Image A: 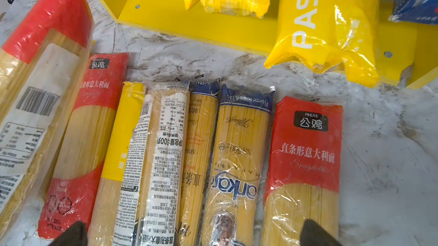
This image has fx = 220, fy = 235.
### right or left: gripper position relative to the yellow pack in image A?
left

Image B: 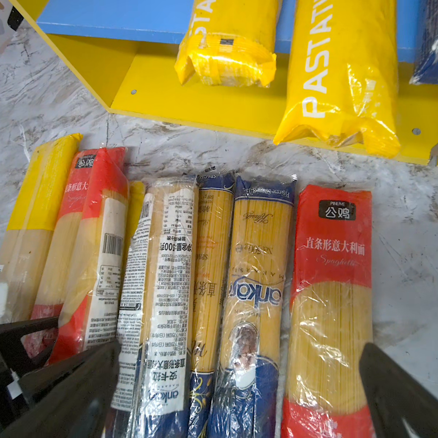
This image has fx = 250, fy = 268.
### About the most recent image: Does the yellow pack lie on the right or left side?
right

